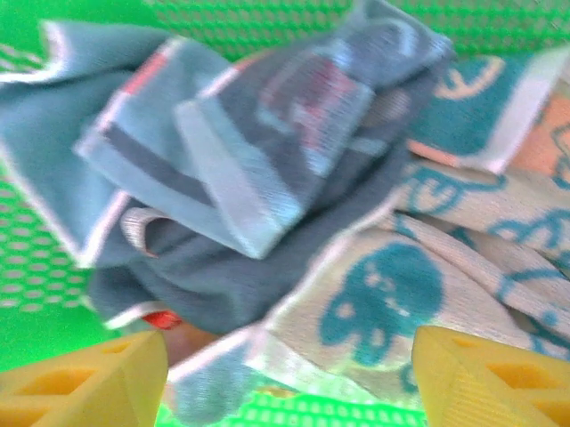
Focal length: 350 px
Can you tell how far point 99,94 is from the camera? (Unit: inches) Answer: Roughly 7.2 in from the viewpoint.
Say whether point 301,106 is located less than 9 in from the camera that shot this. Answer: Yes.
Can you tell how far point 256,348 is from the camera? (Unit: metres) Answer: Approximately 0.150 m.
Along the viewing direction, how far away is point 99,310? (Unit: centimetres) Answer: Looks like 18.8 cm.
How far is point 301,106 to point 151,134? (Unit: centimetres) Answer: 8.5 cm or so.
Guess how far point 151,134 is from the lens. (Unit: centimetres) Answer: It's 18.0 cm away.
